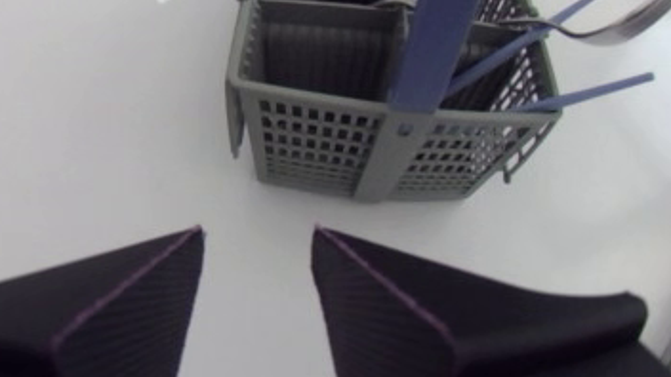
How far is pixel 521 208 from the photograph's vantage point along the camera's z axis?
288 millimetres

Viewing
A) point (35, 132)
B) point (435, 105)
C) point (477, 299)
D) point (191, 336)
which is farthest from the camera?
point (35, 132)

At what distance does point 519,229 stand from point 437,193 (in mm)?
69

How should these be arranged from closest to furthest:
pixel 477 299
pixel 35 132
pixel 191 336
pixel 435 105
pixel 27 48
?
pixel 477 299 → pixel 435 105 → pixel 191 336 → pixel 35 132 → pixel 27 48

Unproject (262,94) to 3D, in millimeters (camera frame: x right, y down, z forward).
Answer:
(-32, -41, 185)

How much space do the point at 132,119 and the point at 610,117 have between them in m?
0.398

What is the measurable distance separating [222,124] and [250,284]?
0.368 feet

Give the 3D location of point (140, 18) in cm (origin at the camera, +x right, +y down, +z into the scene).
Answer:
(-16.2, -14.3, 31.6)

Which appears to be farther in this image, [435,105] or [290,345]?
[290,345]

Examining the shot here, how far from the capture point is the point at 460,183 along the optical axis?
10.26 inches

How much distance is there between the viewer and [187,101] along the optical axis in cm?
29.2

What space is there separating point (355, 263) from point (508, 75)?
0.198 m

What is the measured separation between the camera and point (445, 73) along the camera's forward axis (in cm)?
16.0

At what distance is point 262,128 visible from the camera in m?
0.212

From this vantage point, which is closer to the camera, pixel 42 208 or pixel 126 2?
pixel 42 208

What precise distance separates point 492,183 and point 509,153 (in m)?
0.073

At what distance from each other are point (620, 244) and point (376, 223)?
0.665 feet

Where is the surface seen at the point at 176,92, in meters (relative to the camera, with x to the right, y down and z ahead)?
(-0.115, -0.070, 0.294)

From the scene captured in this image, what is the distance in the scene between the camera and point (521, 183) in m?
0.295

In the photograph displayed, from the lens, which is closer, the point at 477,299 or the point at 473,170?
the point at 477,299

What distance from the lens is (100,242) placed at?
0.819 feet

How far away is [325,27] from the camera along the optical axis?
8.67 inches

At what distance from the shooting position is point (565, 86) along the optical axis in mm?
332
